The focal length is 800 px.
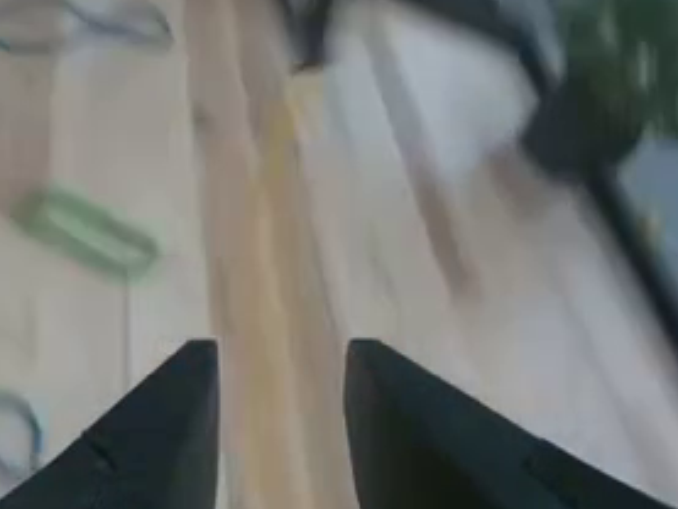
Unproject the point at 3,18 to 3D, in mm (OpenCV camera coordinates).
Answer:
(-199, -141, 444)

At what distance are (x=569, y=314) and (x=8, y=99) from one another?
407mm

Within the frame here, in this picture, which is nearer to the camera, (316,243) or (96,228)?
(96,228)

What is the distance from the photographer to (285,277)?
1.465 ft

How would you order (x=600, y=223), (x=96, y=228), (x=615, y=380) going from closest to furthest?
(x=96, y=228) → (x=615, y=380) → (x=600, y=223)

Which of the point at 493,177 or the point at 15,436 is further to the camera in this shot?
the point at 493,177

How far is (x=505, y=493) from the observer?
0.224 feet

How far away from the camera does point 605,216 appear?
29.01 inches

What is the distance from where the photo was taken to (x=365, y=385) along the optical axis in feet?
0.317

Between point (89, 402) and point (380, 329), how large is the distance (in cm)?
19.1

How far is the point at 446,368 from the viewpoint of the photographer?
1.576ft

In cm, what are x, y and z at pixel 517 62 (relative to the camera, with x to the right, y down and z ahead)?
(18.1, -20.0, 86.3)

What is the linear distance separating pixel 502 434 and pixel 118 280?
0.321 meters

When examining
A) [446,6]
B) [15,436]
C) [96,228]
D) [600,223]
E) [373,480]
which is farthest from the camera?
[446,6]

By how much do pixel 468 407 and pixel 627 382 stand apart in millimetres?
534

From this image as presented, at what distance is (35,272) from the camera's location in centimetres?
34.9

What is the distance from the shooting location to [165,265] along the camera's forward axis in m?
0.400

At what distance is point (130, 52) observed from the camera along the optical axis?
495 mm

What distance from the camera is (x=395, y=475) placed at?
0.291 feet

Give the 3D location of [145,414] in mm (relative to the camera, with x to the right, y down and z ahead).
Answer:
(-20, 16, 79)

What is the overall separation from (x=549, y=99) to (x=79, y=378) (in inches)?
20.17

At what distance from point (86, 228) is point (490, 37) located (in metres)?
0.592
